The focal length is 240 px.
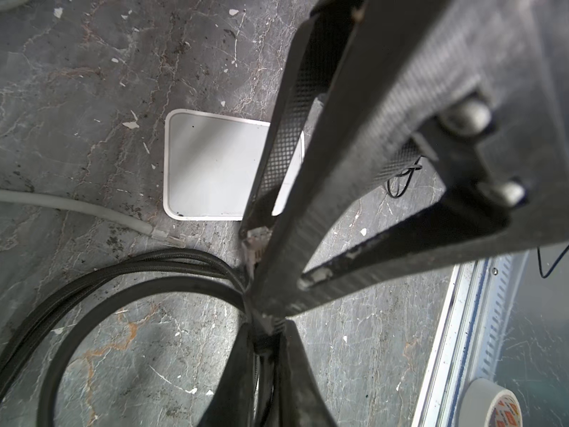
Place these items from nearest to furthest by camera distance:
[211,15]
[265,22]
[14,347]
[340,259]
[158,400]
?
[340,259] → [14,347] → [158,400] → [211,15] → [265,22]

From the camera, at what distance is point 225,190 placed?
16.3 centimetres

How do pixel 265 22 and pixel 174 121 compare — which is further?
pixel 265 22

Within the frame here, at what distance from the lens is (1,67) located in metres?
0.125

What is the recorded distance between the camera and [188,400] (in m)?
0.169

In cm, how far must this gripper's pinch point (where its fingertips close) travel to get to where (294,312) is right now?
3.1

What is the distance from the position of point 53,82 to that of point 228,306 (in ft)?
0.598

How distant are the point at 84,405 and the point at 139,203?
11.8 cm

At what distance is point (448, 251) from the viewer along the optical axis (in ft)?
0.208

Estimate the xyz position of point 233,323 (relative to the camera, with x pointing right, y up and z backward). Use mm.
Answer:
(-41, -80, -186)

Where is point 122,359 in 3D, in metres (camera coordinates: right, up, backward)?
(-0.105, -0.088, -0.151)

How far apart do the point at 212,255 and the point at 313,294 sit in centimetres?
11.8

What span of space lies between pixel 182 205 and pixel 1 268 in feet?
0.335

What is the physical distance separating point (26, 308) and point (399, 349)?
32.0 centimetres

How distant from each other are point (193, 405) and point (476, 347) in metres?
0.355

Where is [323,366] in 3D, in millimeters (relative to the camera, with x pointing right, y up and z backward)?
(34, -129, -225)

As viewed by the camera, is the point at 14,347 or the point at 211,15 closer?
the point at 14,347

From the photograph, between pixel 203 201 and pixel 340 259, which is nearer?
pixel 340 259

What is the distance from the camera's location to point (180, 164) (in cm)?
15.0

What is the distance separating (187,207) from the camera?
0.151 m

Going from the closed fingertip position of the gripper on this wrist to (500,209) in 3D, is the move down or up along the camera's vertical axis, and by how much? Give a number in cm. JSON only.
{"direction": "up", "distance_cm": 4.8}

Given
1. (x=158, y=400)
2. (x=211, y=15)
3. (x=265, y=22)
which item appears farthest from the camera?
(x=265, y=22)

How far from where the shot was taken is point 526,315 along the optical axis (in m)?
0.404

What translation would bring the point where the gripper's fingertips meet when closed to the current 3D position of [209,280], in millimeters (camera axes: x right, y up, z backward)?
(-46, 3, -72)

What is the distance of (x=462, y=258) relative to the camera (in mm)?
64

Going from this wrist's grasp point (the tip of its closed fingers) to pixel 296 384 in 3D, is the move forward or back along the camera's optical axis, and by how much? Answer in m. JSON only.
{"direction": "back", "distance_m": 0.030}

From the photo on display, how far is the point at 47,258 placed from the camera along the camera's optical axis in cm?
13.3
